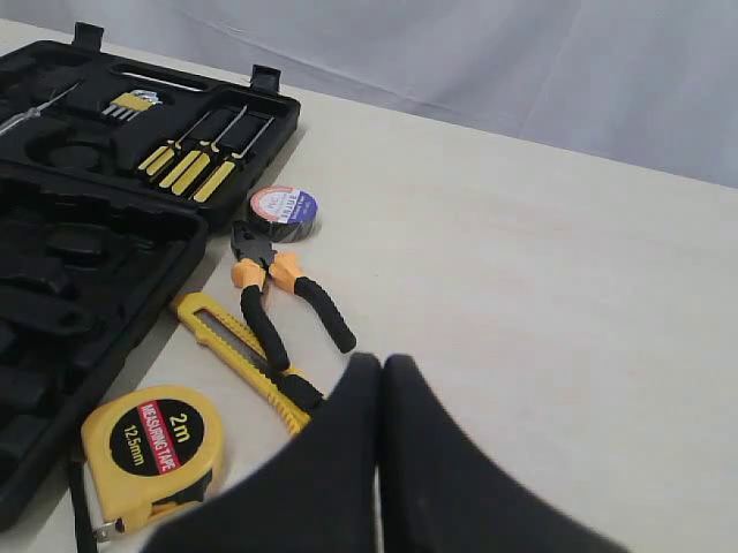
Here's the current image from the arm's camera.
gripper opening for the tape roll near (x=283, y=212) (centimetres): 5.1
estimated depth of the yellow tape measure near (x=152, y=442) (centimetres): 26.3
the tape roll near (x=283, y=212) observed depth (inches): 16.8
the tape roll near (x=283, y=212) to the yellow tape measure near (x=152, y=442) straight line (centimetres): 20.5
